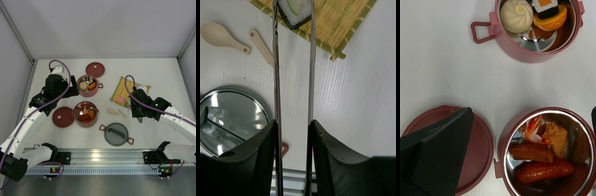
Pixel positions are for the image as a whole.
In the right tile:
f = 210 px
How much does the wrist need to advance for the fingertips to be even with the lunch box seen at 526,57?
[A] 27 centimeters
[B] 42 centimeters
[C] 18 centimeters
[C]
